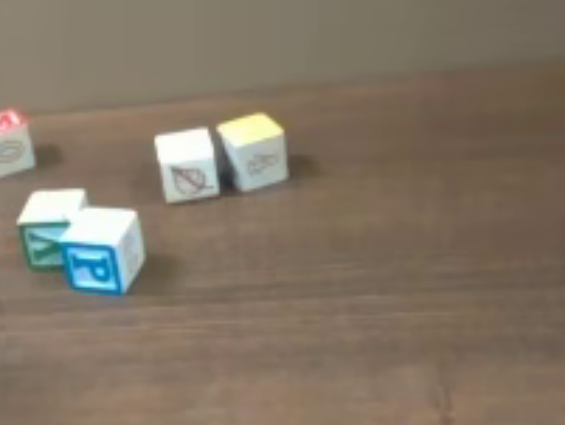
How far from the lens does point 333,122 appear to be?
0.578 meters

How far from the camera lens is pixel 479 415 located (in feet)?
1.179

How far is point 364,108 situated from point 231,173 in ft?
0.370

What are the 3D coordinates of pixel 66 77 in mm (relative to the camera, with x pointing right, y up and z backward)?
(-151, 94, -620)

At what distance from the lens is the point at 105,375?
1.283ft

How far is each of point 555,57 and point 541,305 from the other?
27.4cm

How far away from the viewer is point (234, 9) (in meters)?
0.602

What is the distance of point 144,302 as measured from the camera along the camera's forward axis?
43.2 cm

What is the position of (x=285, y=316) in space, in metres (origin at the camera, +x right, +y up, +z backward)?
(0.000, -0.046, -0.417)

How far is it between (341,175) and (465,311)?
0.134 metres

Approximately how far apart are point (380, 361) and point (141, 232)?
159 millimetres

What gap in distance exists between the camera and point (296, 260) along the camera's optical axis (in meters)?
0.454

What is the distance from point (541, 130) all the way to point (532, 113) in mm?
25

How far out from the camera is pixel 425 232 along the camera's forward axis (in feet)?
1.525

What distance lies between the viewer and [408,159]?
531mm

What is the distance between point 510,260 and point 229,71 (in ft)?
0.857

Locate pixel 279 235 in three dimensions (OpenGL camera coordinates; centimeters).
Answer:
(-0.3, -1.1, -47.4)

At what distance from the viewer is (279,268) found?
0.447 m
